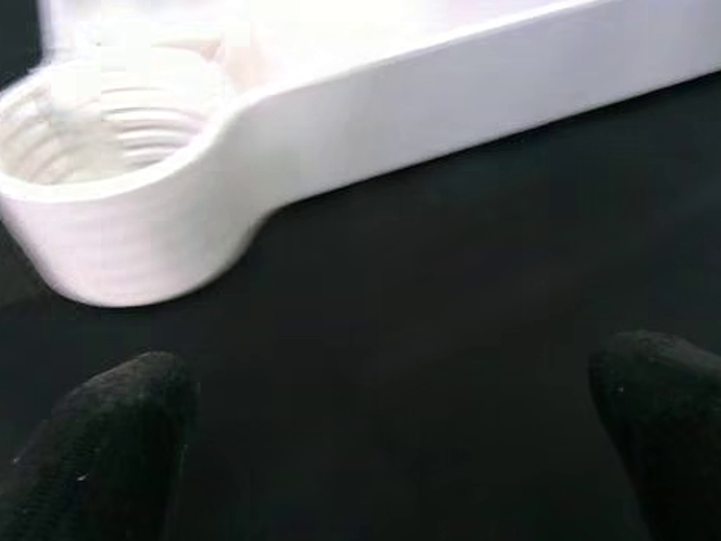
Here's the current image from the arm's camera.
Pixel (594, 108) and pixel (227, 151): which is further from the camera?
pixel (594, 108)
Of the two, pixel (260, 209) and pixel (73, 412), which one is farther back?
pixel (260, 209)
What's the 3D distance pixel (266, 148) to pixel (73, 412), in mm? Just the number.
118
